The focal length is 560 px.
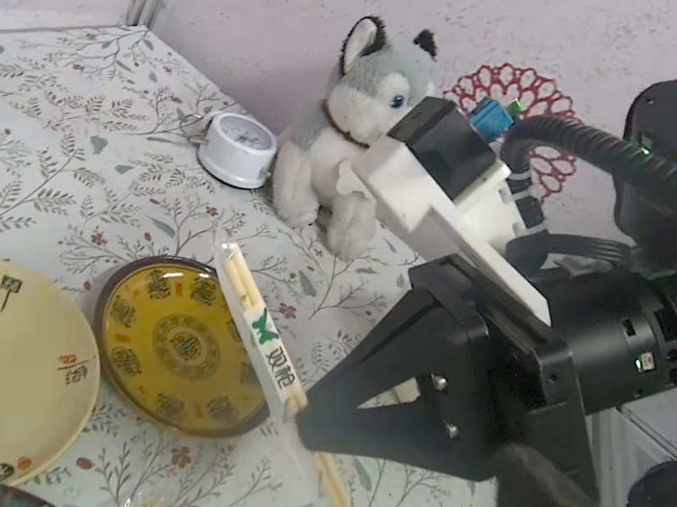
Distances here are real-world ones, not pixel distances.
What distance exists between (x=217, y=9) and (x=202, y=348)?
0.554 meters

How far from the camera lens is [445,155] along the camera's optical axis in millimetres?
217

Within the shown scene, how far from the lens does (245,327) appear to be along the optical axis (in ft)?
0.747

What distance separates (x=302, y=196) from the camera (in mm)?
606

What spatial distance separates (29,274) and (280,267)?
0.798ft

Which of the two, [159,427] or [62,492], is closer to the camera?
[62,492]

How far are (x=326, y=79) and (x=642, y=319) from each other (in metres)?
0.592

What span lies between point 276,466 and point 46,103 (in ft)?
1.299

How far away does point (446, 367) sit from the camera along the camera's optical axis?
230mm

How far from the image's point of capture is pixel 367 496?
17.12 inches

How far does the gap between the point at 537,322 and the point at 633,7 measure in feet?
1.688

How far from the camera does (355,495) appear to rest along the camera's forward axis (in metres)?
0.430

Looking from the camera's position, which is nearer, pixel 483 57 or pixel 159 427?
pixel 159 427

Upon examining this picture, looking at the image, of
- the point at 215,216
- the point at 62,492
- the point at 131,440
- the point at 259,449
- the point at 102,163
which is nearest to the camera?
the point at 62,492

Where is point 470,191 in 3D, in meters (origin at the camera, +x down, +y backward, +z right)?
(-0.023, -0.212, 0.047)

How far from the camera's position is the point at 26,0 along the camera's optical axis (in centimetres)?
60.9

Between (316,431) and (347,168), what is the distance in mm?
380

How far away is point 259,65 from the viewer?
2.611 feet

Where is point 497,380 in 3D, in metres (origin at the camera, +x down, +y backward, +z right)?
(0.043, -0.229, 0.057)

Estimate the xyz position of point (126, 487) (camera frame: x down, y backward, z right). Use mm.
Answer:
(126, -334, -126)

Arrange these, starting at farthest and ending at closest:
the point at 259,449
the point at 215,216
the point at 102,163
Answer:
1. the point at 215,216
2. the point at 102,163
3. the point at 259,449

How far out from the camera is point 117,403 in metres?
0.367

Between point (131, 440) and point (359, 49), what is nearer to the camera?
point (131, 440)
